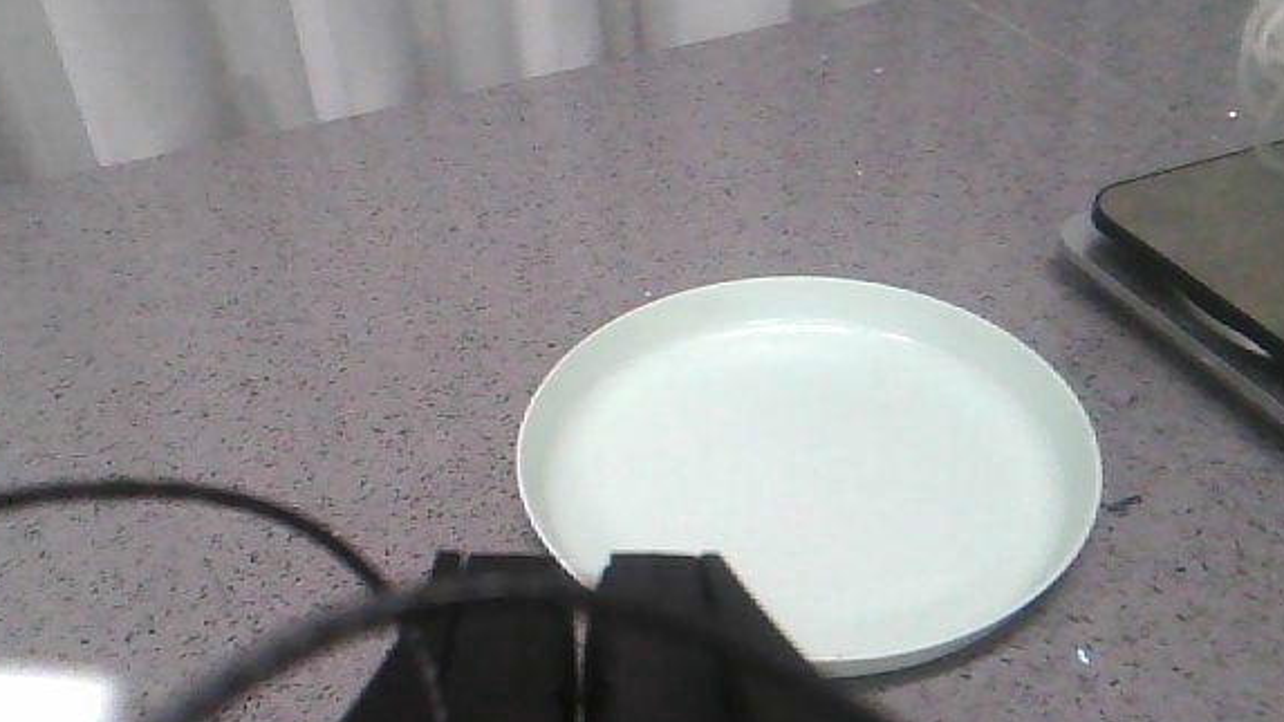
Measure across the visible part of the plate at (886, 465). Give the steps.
Physical span ≈ 18.0 cm
Edges: (554, 366), (1074, 555)
Span in the image = √((1074 − 554)² + (555 − 366)²) = 553 px
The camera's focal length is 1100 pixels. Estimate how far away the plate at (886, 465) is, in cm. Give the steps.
Distance from the camera = focal length × physical span / span in the image = 1100 × 18.0 / 553 = 35.8 cm
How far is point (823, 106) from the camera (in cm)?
59.0
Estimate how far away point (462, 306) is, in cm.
47.4
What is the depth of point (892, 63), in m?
0.625
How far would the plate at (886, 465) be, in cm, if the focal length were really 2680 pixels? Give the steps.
Distance from the camera = focal length × physical span / span in the image = 2680 × 18.0 / 553 = 87.2 cm
